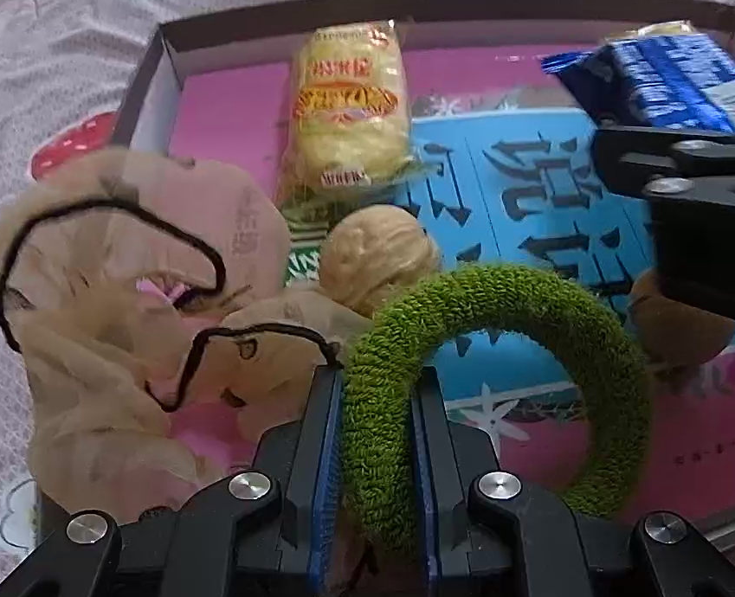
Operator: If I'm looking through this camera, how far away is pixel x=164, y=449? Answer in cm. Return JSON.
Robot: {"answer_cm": 10}
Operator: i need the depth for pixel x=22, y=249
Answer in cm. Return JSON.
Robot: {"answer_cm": 9}
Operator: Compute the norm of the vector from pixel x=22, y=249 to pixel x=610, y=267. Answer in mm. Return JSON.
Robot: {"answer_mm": 166}
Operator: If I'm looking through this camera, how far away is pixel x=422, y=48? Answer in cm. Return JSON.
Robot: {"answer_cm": 22}
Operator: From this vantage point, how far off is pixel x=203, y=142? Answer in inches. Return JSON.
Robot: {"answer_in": 8}
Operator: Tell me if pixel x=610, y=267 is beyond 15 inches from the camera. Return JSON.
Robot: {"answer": false}
